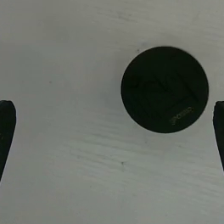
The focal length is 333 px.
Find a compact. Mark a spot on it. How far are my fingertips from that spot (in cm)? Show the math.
Where the fingertips would meet: pixel (113, 108), depth ≈ 14.9 cm
Compact: pixel (164, 89), depth ≈ 21.6 cm
Forward = object depth − fingertip depth = 21.6 − 14.9 = 6.7 cm
Right of the fingertips ≈ 3.1 cm
Down from the fingertips ≈ -0.5 cm
Straight-line distance = √(forward² + right² + down²) = √(6.7² + 3.1² + (-0.5)²) = 7.4 cm
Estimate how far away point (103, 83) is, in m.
0.251
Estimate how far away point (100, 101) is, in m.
0.253
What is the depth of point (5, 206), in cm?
27.8
